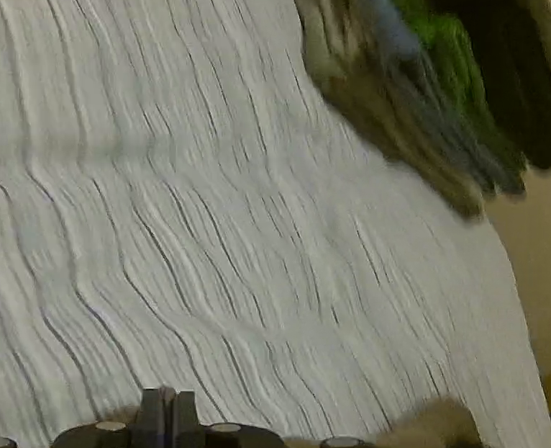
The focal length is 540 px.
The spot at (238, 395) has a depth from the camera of 22.1 centimetres.
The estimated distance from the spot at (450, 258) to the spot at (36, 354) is 43.9 centimetres.
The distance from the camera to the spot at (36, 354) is 16.0 centimetres.
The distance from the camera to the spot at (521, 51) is 45.6 centimetres.
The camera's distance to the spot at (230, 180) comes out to 29.3 centimetres.
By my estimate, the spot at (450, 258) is 51.6 centimetres from the camera.
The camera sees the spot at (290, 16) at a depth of 47.5 centimetres.
